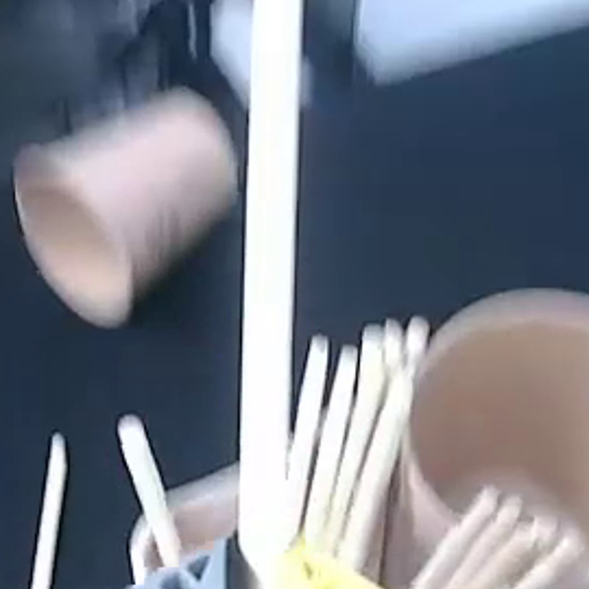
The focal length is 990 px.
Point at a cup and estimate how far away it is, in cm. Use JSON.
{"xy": [123, 197], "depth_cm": 44.4}
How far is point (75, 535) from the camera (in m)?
0.427
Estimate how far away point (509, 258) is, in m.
0.512
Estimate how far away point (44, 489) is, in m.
0.438
